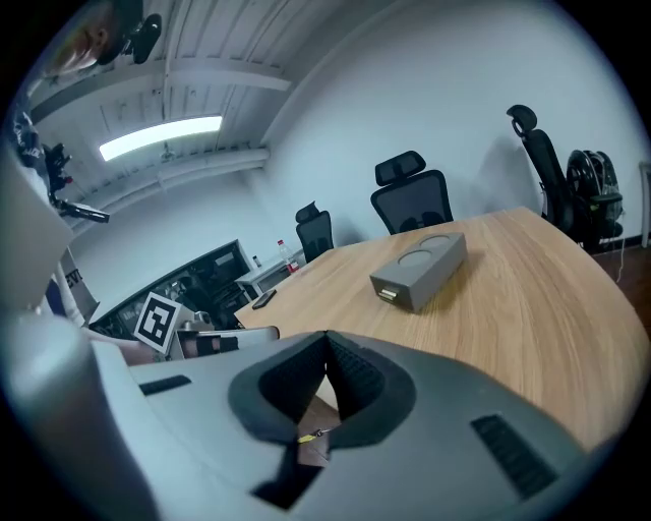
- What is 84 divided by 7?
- 12
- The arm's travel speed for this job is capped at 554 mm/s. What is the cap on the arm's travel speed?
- 554 mm/s
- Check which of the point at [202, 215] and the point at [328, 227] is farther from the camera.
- Between the point at [328, 227] and the point at [202, 215], the one that lies farther from the camera is the point at [202, 215].
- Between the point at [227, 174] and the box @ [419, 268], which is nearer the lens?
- Of the box @ [419, 268] and the point at [227, 174], the camera is closer to the box @ [419, 268].
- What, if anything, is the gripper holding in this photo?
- Nothing clearly visible
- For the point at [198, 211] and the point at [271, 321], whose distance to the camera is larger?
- Checking the point at [198, 211] against the point at [271, 321], the farther from the camera turns out to be the point at [198, 211].
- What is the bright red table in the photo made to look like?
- The table isn't red; it has a light brown wood-grain top.
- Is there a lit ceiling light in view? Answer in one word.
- Yes
